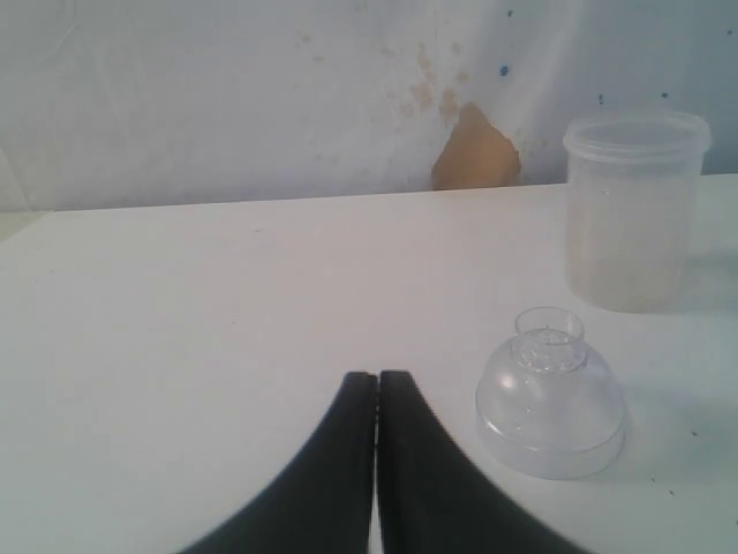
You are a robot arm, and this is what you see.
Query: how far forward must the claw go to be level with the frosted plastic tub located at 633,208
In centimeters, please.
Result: 30.1
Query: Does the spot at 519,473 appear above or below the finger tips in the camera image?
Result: below
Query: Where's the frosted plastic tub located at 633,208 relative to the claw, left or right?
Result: right
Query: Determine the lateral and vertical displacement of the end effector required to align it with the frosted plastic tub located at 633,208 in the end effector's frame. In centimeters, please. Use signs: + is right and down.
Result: 19.2, 4.5
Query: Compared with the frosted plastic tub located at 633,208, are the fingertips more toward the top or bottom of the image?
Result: bottom
